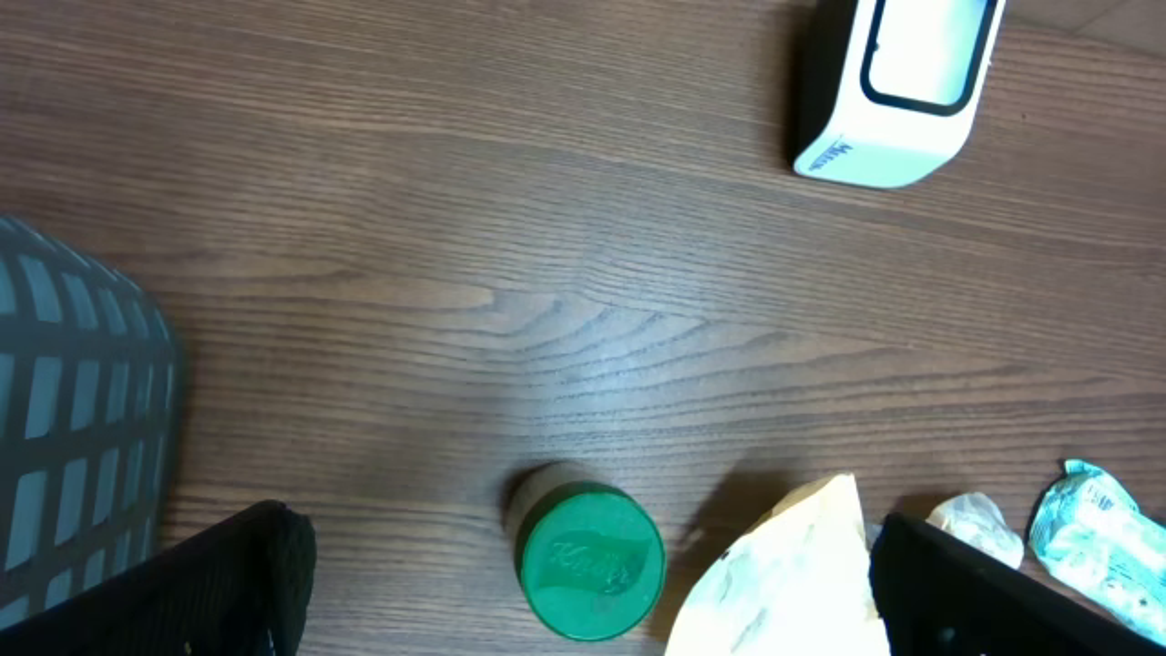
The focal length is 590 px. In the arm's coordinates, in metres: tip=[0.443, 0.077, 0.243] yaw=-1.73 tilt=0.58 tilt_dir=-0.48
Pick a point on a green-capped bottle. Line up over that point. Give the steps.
Green-capped bottle: at (587, 560)
Going straight down, the gripper lands at: (494, 428)
Error right in the image ≈ 0.038 m
Error up in the image ≈ -0.052 m
Image right, in the arm's axes = (cos(yaw), sin(yaw)) = (cos(-1.73), sin(-1.73)) = (-0.159, -0.987)
Image up, in the arm's axes = (-sin(yaw), cos(yaw)) = (0.987, -0.159)
Move = error right · image right + error up · image up = 0.038 · (-0.159, -0.987) + (-0.052) · (0.987, -0.159) = (-0.057, -0.029) m
New position = tip + move = (0.443, 0.077) + (-0.057, -0.029) = (0.386, 0.048) m
Length of the move = √((-0.057)² + (-0.029)²) = 0.064 m
Already lined up (within 0.02 m)? 0.064 ≥ 0.02, so no
